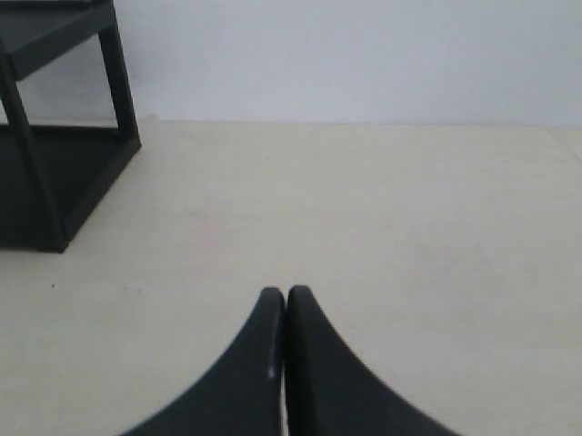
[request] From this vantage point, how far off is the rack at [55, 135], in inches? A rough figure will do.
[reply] 24 inches.
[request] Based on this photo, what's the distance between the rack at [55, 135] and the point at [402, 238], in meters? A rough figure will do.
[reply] 0.47 meters.
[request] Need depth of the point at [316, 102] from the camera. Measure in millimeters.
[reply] 663 millimeters.
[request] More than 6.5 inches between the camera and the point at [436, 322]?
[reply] Yes.
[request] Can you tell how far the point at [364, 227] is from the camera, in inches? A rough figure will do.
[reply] 18 inches.
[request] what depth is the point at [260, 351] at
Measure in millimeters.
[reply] 83 millimeters.
